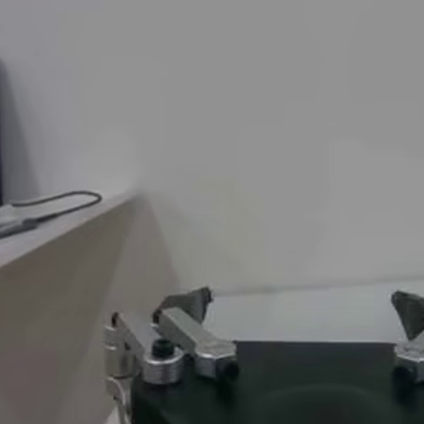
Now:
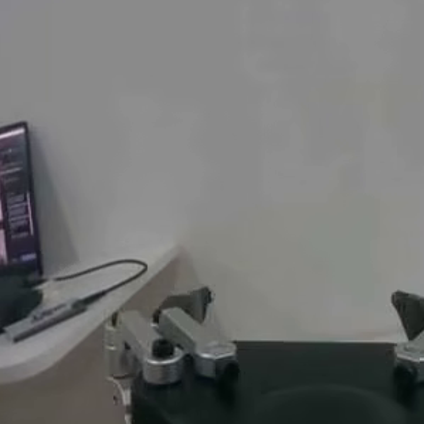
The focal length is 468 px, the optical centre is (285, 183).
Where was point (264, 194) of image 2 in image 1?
[222, 144]
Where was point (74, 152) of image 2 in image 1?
[42, 88]
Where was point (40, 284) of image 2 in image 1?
out of view
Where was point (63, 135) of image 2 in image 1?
[32, 70]
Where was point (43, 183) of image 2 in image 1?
[9, 116]
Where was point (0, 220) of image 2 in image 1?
out of view
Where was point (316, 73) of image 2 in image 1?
[281, 31]
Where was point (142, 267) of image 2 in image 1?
[96, 198]
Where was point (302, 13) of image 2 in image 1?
out of view
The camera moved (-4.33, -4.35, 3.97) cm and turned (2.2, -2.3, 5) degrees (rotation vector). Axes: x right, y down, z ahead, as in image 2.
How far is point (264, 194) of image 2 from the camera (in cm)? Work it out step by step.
Match in image 1: (222, 144)
Lens distortion: small
With the camera's turn undone = (222, 144) rotated by (-2.2, 2.3, -5) degrees = (239, 167)
Parallax in y = 167 − 194 = -27 px
Pixels from centre = 167 − 183 = -16 px
Depth = (focal length × move down − pixels from centre × move ahead) ÷ parallax = (468 × (-4.35) − (-16) × 3.97) ÷ (-27) = (-2035.8 − (-63.52)) ÷ (-27) = -1972.28 ÷ (-27) = 73.0 cm
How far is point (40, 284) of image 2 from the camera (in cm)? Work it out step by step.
Match in image 1: out of view, so can't triangulate
Depth by eye ≈ 67.6 cm
